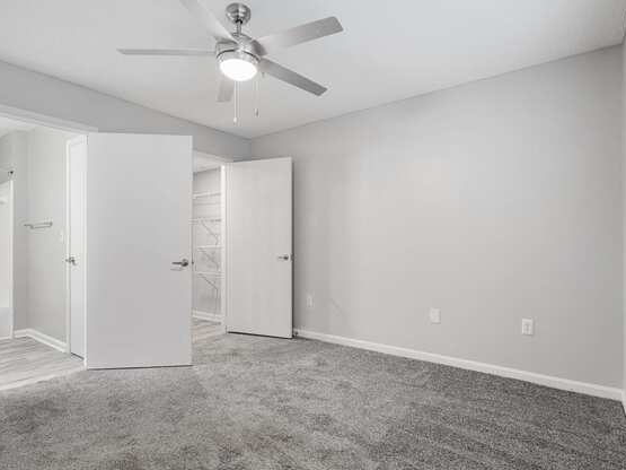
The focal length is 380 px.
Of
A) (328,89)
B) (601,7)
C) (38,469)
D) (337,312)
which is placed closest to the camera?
(38,469)

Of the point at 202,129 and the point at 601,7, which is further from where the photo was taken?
the point at 202,129

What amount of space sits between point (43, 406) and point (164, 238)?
1.46 m

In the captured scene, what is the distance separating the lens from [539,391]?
2.70 metres

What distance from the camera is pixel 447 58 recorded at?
110 inches

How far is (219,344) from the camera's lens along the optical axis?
402 centimetres

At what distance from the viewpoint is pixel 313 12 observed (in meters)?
2.23

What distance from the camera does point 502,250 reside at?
9.92 feet

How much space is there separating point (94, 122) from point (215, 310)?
293 cm

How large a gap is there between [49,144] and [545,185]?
4.92 meters

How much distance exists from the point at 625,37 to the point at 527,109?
667 millimetres

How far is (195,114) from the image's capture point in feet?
13.0

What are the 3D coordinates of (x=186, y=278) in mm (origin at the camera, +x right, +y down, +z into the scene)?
(-1122, 386, 3387)

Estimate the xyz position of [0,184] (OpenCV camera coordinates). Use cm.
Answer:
(-391, -63, 477)

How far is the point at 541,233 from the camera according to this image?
9.35 ft

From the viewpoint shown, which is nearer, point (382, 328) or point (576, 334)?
point (576, 334)

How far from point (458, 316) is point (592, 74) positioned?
2.03 m

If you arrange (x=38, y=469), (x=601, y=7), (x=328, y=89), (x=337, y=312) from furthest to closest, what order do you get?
(x=337, y=312), (x=328, y=89), (x=601, y=7), (x=38, y=469)

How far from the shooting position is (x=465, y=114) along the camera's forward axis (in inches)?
127

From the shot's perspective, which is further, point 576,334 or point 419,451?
point 576,334

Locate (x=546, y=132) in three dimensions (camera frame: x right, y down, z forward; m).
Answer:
(1.73, -0.76, 2.83)

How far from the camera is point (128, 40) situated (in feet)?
8.28

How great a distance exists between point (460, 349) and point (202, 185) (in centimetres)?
421
